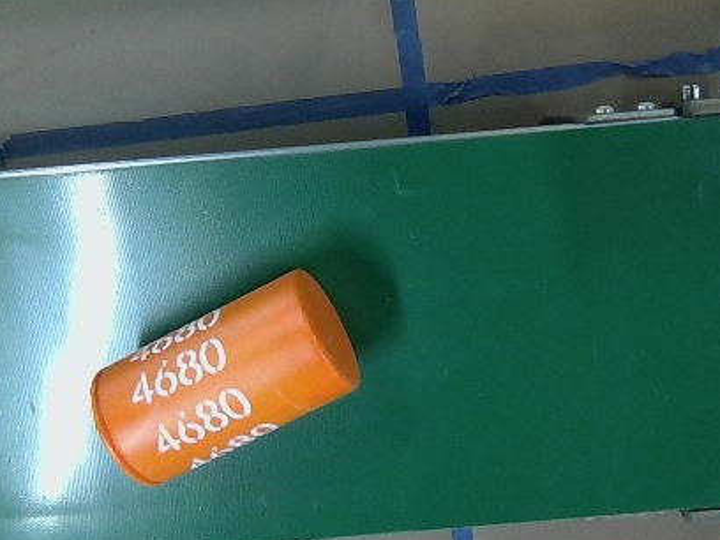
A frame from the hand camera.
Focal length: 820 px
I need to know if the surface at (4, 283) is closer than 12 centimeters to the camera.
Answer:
No.
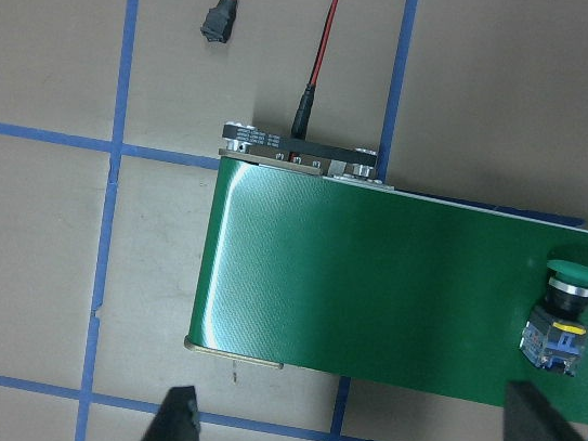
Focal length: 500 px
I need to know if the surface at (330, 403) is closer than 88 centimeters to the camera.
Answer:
Yes.
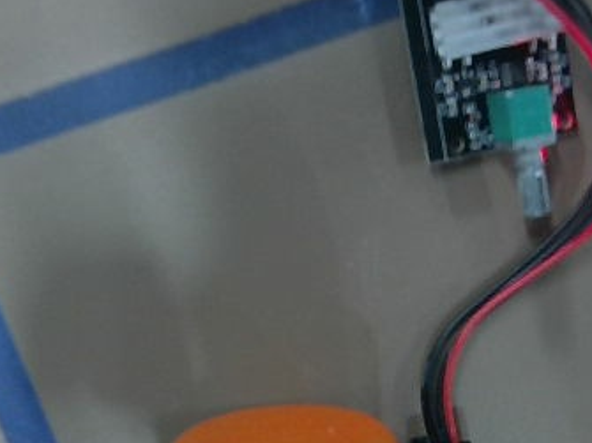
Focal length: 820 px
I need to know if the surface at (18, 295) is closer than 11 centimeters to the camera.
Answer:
No.
